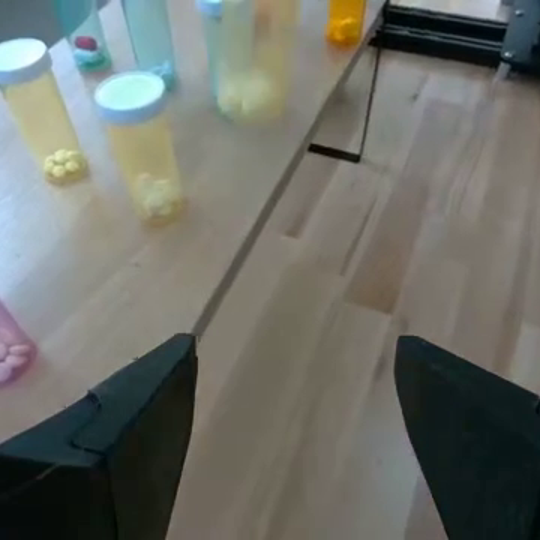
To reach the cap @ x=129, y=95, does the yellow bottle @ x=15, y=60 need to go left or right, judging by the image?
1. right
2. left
1
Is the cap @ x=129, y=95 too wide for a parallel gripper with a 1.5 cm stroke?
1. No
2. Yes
2
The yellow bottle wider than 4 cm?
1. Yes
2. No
2
